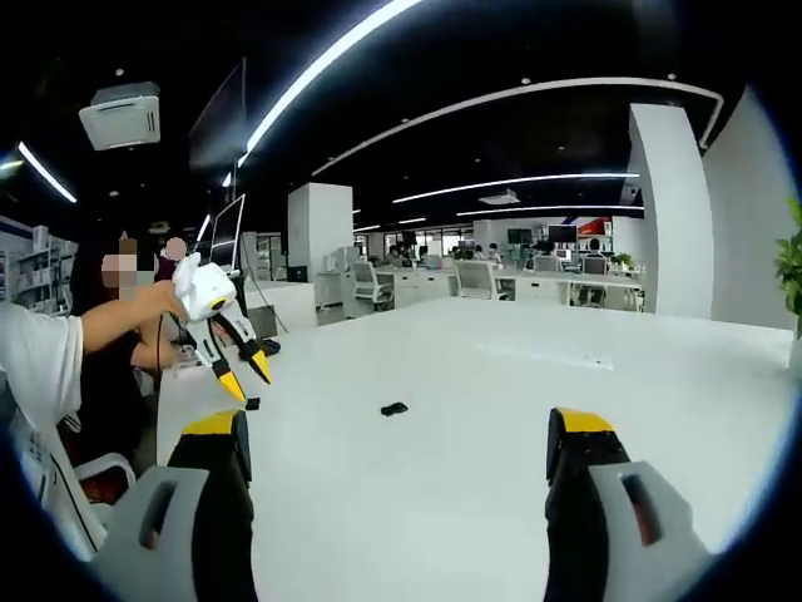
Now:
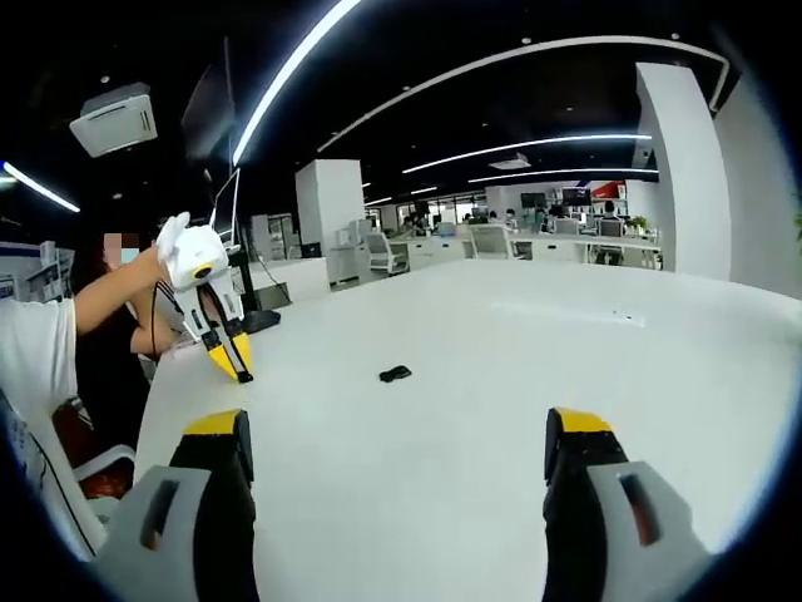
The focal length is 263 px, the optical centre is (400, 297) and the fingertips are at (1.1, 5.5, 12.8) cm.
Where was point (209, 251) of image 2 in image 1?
[223, 286]
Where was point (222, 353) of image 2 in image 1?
[232, 380]
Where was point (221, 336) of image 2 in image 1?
[230, 363]
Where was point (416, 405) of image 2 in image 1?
[413, 436]
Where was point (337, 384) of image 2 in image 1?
[341, 416]
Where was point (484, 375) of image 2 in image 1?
[470, 412]
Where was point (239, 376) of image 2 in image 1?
[248, 404]
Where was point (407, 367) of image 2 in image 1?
[404, 404]
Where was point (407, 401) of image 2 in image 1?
[404, 434]
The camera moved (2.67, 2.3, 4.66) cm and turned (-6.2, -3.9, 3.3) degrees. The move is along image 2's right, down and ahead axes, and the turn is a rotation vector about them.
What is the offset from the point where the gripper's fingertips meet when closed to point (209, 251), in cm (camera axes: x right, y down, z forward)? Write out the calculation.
In image 1: (223, 286)
Lens distortion: too large to triangulate
Depth by eye ≈ 22.5 cm
Right of the camera ≈ -20.5 cm
Down from the camera ≈ -4.9 cm
From the fingertips = (right, down, depth) − fingertips = (-20.5, -4.9, 22.5) − (1.1, 5.5, 12.8) = (-21.6, -10.4, 9.7) cm
Would closing now pinch that exact spot? no
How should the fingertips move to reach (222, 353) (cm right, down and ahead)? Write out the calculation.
In image 1: (232, 380)
Lens distortion: too large to triangulate
Depth by eye ≈ 26.0 cm
Right of the camera ≈ -21.6 cm
Down from the camera ≈ 6.8 cm
From the fingertips = (right, down, depth) − fingertips = (-21.6, 6.8, 26.0) − (1.1, 5.5, 12.8) = (-22.7, 1.3, 13.2) cm
Would closing now pinch that exact spot? no
